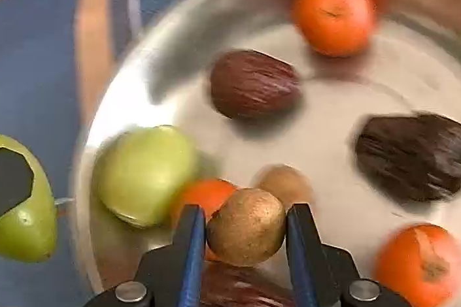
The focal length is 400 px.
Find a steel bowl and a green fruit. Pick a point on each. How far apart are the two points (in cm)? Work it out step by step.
Steel bowl: pixel (447, 51), depth ≈ 18.4 cm
Green fruit: pixel (150, 164), depth ≈ 17.5 cm
Gap across the image ≈ 15.6 cm
Depth gap = 18.4 - 17.5 = 0.9 cm
Straight-line distance = √(gap across the image² + depth gap²) = √(15.6² + 0.9²) = 15.6 cm
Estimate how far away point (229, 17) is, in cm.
21.7
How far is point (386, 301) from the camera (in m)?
0.071
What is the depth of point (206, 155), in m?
0.205
